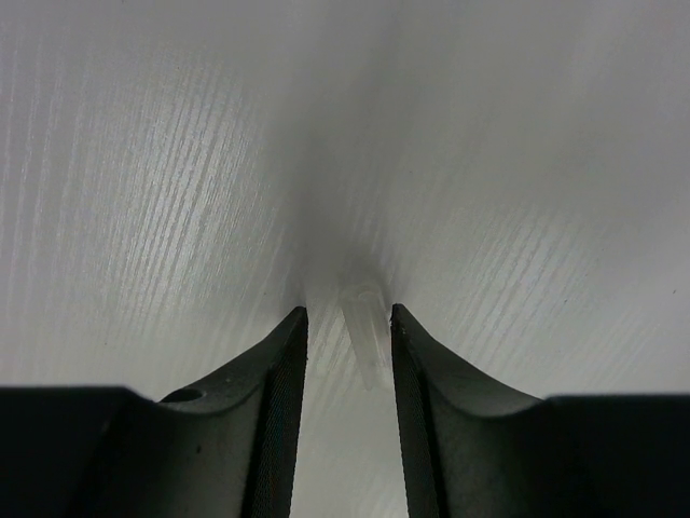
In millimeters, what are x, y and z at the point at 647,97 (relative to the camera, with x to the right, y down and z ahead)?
(95, -52, 134)

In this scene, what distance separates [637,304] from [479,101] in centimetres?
10.6

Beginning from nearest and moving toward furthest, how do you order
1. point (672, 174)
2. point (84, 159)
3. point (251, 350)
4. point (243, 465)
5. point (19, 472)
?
1. point (19, 472)
2. point (243, 465)
3. point (251, 350)
4. point (84, 159)
5. point (672, 174)

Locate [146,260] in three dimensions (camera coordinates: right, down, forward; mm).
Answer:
(-68, 0, 138)

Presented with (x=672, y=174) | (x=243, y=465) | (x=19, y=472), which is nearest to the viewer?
(x=19, y=472)

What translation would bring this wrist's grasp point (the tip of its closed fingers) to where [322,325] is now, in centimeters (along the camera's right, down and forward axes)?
(-0.9, 0.5, 0.6)

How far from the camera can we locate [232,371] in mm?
88

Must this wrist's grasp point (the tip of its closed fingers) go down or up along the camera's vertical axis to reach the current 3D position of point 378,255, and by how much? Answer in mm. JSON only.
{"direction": "up", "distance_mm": 20}

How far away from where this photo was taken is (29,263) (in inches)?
5.31

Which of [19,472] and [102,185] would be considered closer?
[19,472]

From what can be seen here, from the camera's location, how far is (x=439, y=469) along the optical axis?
0.064 meters

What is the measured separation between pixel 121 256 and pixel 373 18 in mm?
107

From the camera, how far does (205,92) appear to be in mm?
121

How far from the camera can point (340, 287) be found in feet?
0.490

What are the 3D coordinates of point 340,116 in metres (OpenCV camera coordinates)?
(-0.003, -0.043, 0.127)

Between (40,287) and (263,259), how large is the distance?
7.4cm

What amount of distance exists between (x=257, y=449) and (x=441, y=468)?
3.0cm

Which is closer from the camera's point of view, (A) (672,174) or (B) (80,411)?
(B) (80,411)

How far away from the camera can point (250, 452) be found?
0.217ft

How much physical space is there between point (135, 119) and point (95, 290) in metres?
0.059

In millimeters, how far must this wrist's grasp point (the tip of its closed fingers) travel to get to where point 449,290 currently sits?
39

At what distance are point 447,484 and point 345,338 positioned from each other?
0.314 ft

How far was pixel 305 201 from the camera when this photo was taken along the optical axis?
5.36 inches

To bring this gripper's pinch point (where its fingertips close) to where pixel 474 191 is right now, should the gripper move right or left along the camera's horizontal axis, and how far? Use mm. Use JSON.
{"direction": "right", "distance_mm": 43}

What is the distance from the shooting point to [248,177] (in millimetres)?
131

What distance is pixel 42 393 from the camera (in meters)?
0.035

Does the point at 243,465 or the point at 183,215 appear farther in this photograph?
the point at 183,215
